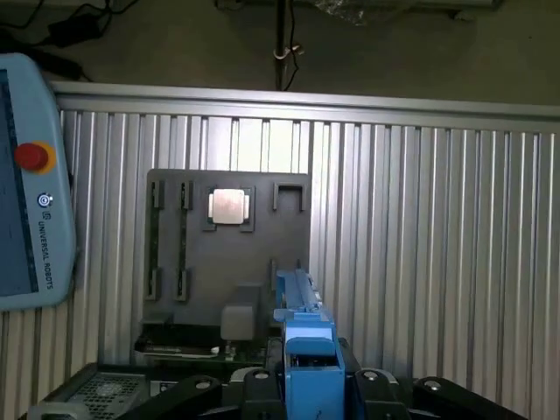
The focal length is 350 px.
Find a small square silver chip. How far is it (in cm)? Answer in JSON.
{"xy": [227, 207], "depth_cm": 41.6}
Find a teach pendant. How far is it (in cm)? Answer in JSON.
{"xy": [31, 183], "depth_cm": 39.2}
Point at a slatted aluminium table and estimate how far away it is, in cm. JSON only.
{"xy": [437, 245], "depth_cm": 44.4}
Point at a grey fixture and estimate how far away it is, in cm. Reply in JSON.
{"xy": [262, 271], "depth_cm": 42.8}
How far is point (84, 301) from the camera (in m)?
0.43
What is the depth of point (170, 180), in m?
0.43
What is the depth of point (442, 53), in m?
1.30
